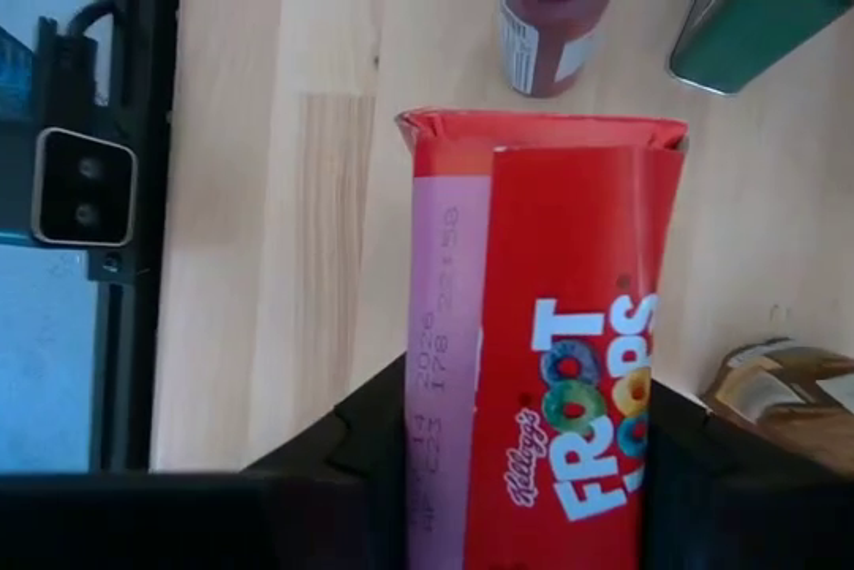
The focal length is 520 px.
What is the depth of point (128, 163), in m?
0.22
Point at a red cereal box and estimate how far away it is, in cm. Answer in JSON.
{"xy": [544, 189], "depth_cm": 6.4}
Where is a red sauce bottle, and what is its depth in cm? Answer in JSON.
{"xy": [547, 26], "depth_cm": 14.9}
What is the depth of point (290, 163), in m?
0.23
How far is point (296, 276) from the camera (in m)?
0.23
